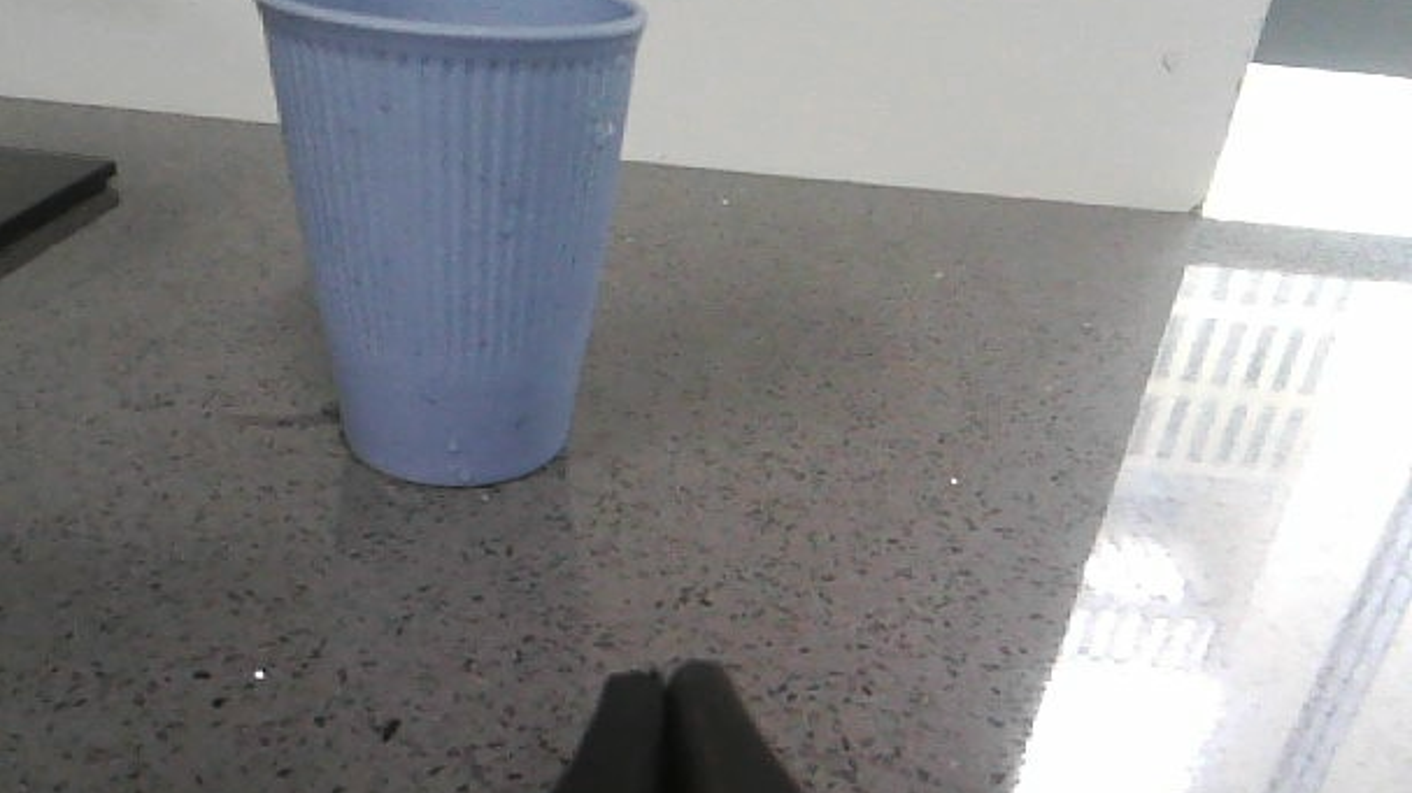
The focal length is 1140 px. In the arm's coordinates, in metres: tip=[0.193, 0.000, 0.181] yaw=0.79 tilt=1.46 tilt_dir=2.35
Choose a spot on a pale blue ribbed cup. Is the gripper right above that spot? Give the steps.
Pale blue ribbed cup: at (454, 215)
Spot straight below the gripper: below the picture
Offset right in the picture ≈ -0.044 m
Offset up in the picture ≈ 0.140 m
Picture right, in the arm's axes = (cos(yaw), sin(yaw)) = (cos(0.79), sin(0.79)) = (0.704, 0.710)
Picture up, in the arm's axes = (-sin(yaw), cos(yaw)) = (-0.710, 0.704)
Move = offset right · picture right + offset up · picture up = -0.044 · (0.704, 0.710) + 0.140 · (-0.710, 0.704) = (-0.130, 0.067) m
Goal = tip + move = (0.193, 0.000) + (-0.130, 0.067) = (0.063, 0.067) m
Length of the move = √((-0.130)² + 0.067²) = 0.146 m
Lined up (within 0.02 m)? 0.146 ≥ 0.02, so no
